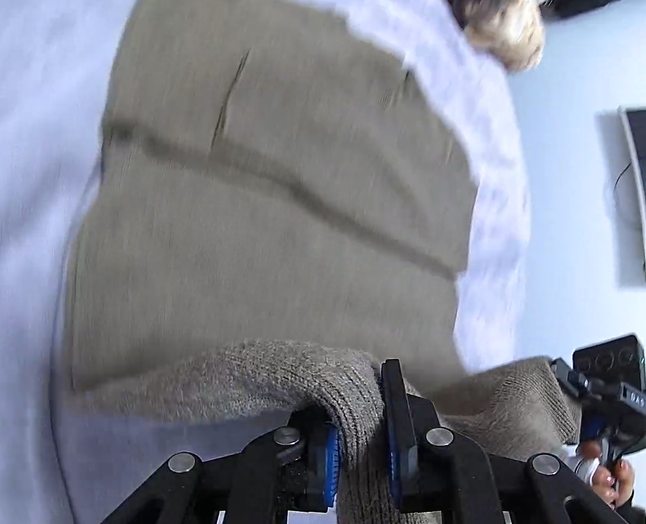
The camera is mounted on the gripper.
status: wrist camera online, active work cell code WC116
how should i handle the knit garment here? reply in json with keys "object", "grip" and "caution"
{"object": "knit garment", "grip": "pinch a folded edge gently between the jaws", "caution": "lift slowly and avoid snagging or stretching the knit"}
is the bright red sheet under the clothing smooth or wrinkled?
the sheet isn't bright red, it's a pale whitish-lavender, and it looks a bit wrinkled.
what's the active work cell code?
the active work cell code is WC116.
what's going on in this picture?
a brownish knit garment is spread out on a pale sheet, with a black gripper at its near edge and another hand-held gripper over on the right.
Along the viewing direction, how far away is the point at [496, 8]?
460 mm
